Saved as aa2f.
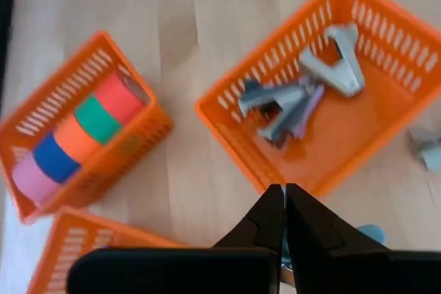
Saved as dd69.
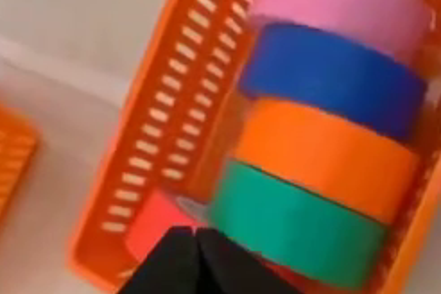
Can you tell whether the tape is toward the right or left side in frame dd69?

right

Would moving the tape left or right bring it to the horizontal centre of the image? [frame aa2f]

right

